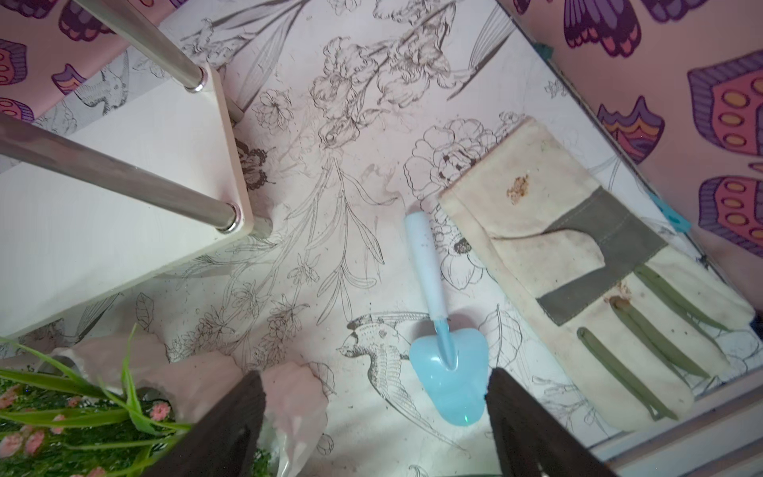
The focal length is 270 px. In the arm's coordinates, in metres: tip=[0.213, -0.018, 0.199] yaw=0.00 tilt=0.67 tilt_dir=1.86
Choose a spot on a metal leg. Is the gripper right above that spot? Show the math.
Metal leg: pixel (72, 159)
Going straight down, the gripper lands at: (416, 319)
Offset right in the image ≈ -0.169 m
Offset up in the image ≈ 0.094 m
Image right, in the arm's axes = (cos(yaw), sin(yaw)) = (cos(0.00), sin(0.00)) = (1.000, 0.000)
Image up, in the arm's axes = (-sin(yaw), cos(yaw)) = (0.000, 1.000)
Move = offset right × image right + offset up × image up = -0.169 × (1.000, 0.000) + 0.094 × (0.000, 1.000) = (-0.169, 0.094) m
Goal = tip + move = (0.213, -0.018) + (-0.169, 0.094) = (0.044, 0.076) m
Length of the move = √((-0.169)² + 0.094²) = 0.193 m
Lined up (within 0.02 m)? 0.193 ≥ 0.02, so no
